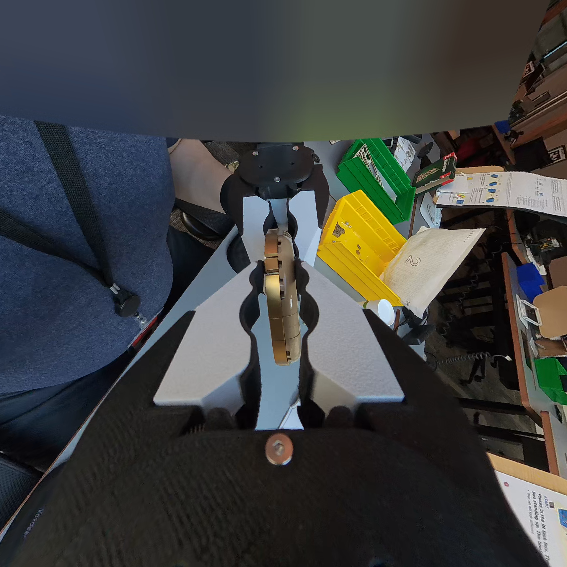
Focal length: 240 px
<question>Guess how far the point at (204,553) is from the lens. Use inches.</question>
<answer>Maybe 1.5in.</answer>
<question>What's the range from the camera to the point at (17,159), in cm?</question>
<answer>I'd estimate 15.8cm.</answer>
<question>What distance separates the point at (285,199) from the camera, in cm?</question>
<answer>About 23.9cm.</answer>
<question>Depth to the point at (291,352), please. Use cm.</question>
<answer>I'd say 15.3cm.</answer>
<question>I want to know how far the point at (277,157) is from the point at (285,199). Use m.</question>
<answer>I'd say 0.039m.</answer>
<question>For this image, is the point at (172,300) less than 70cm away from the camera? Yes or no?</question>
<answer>yes</answer>
